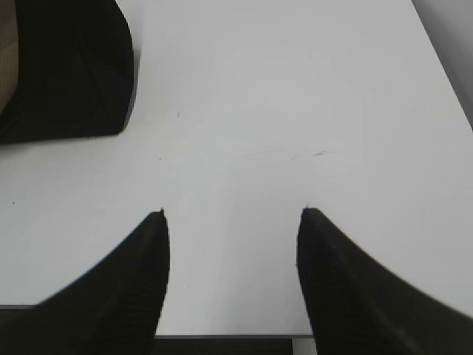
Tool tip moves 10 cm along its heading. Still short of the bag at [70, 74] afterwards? Yep.
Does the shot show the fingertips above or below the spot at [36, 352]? Above.
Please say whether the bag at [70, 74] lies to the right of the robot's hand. Nope.
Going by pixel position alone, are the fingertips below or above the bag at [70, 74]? Below.
